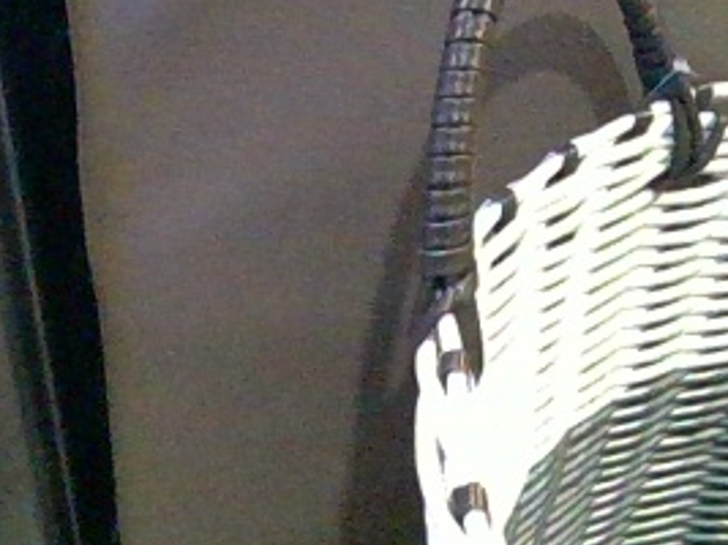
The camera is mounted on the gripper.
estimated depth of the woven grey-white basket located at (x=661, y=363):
0.417 metres
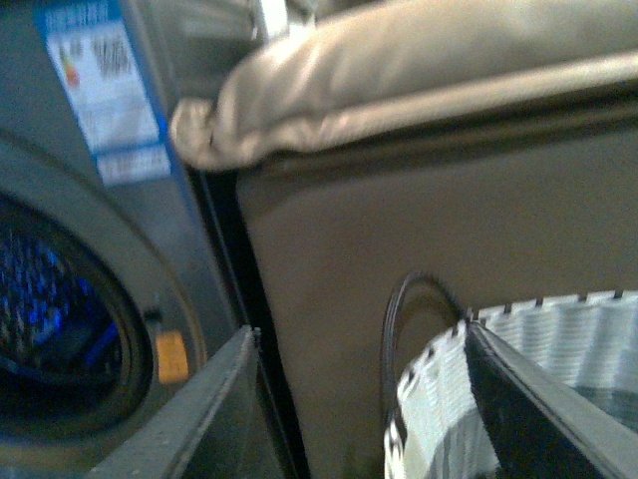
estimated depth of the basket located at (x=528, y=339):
0.410 metres
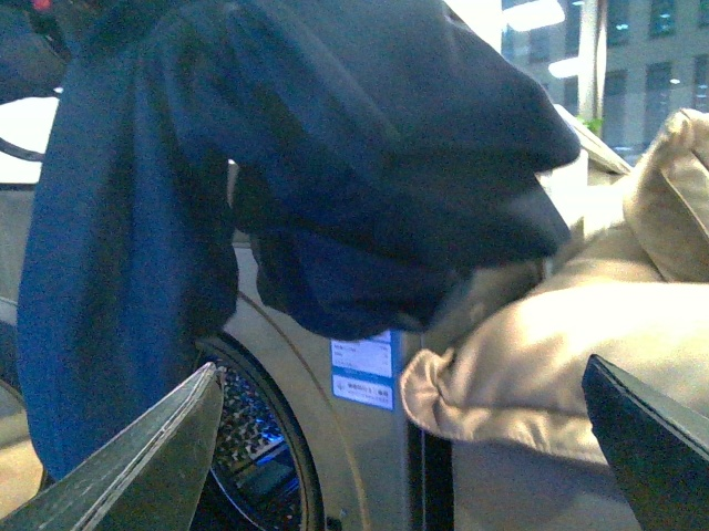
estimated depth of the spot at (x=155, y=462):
0.071 metres
